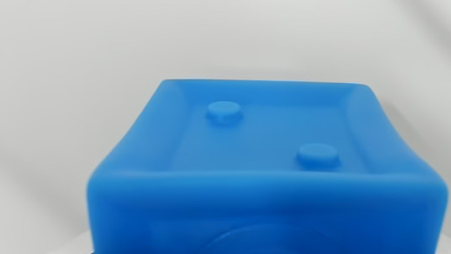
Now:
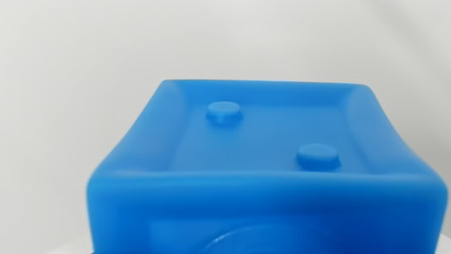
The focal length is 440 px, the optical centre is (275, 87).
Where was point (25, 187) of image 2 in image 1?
out of view
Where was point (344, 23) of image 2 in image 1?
out of view
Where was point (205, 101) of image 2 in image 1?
moved
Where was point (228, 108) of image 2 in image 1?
moved
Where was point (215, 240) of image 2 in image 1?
moved
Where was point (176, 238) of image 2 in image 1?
moved
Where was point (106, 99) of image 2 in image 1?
out of view
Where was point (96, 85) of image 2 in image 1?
out of view
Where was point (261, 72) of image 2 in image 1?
[234, 49]
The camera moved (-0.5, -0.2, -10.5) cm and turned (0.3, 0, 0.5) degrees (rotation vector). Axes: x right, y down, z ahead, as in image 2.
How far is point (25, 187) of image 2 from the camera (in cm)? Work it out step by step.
Same point in image 1: out of view, so can't triangulate
Depth: about 25.2 cm
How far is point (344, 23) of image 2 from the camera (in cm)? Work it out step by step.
Same point in image 1: out of view, so can't triangulate
Depth: about 22.9 cm
